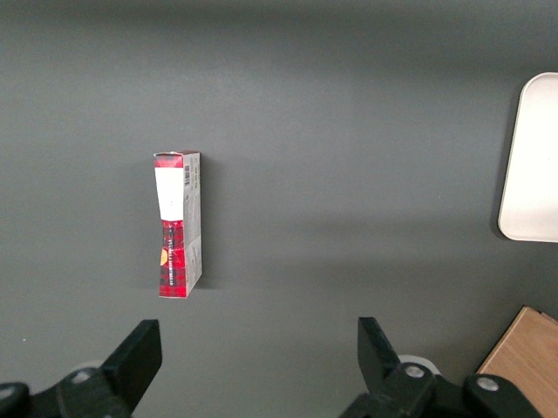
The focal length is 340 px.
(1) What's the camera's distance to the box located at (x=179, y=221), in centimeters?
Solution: Approximately 45.2 centimeters
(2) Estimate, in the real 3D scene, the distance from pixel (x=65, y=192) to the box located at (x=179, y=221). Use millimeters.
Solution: Approximately 231 millimeters
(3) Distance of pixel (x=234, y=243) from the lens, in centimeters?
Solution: Approximately 55.9 centimeters
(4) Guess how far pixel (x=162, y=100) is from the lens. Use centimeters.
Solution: Approximately 51.2 centimeters
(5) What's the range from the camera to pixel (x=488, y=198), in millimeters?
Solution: Approximately 545 millimeters
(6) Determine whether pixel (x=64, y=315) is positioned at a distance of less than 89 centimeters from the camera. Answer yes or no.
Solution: Yes
